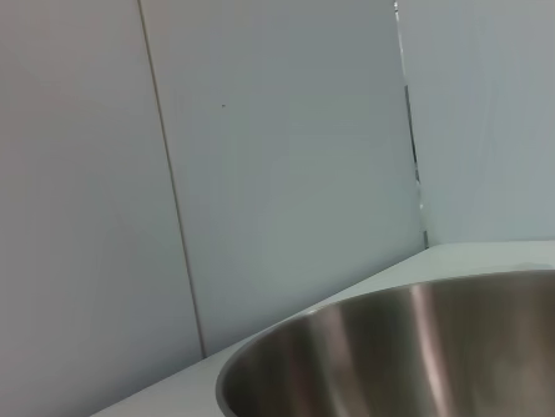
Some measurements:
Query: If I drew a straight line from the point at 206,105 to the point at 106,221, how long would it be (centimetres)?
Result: 14.1 cm.
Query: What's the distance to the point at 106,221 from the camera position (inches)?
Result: 22.6 in.
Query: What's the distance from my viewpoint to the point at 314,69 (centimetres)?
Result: 75.9 cm.
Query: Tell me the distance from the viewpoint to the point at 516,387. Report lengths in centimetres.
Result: 38.1 cm.
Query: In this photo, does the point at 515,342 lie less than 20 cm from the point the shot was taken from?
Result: Nope.
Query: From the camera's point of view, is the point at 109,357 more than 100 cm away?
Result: Nope.
